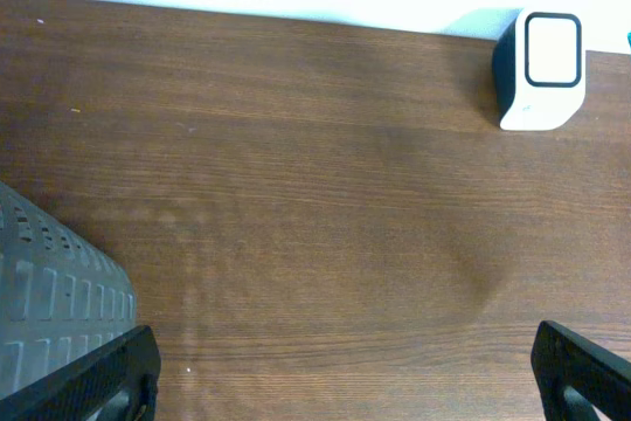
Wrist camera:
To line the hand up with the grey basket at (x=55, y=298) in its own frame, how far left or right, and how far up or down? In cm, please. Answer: Left by 15.7 centimeters and down by 5.9 centimeters.
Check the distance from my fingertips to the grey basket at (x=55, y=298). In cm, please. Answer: 19.1 centimeters.
